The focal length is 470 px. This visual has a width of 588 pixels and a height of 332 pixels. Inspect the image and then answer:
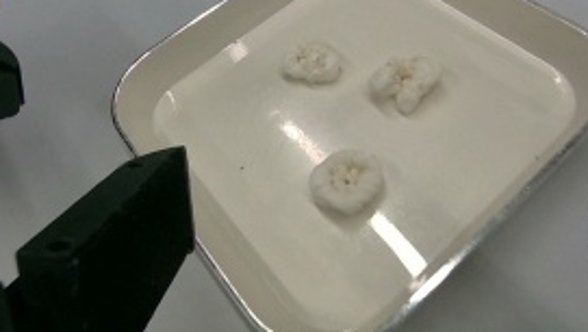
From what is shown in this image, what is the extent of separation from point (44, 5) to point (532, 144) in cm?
26.7

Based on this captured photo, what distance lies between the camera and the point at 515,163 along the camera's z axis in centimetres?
15.5

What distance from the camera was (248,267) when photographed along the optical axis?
162 millimetres

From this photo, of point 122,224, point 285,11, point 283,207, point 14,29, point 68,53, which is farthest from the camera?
point 14,29

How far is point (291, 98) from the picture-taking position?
0.195m

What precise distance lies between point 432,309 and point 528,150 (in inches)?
2.51

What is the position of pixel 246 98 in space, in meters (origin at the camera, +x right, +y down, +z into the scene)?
(-0.020, -0.029, 0.201)

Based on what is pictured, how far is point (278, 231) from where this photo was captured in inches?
6.59

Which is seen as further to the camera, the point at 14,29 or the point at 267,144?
the point at 14,29

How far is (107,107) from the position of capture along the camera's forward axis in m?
0.223

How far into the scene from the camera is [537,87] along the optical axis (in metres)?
0.167

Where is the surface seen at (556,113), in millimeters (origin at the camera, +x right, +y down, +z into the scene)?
(95, -19, 160)

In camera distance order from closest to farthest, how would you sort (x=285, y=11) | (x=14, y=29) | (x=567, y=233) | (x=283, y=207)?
1. (x=567, y=233)
2. (x=283, y=207)
3. (x=285, y=11)
4. (x=14, y=29)

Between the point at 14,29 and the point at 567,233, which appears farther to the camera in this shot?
the point at 14,29

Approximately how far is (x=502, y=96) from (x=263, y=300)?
112 mm

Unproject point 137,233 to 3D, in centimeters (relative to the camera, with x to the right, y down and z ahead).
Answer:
(-2.4, 1.0, 7.7)

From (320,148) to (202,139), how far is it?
1.95 inches

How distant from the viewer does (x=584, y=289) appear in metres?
0.134

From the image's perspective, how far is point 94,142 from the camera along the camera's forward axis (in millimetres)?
214

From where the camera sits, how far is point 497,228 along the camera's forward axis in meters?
0.150

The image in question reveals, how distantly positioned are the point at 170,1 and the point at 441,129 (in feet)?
0.532

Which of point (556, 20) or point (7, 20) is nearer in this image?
point (556, 20)

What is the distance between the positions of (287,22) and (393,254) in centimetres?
12.2
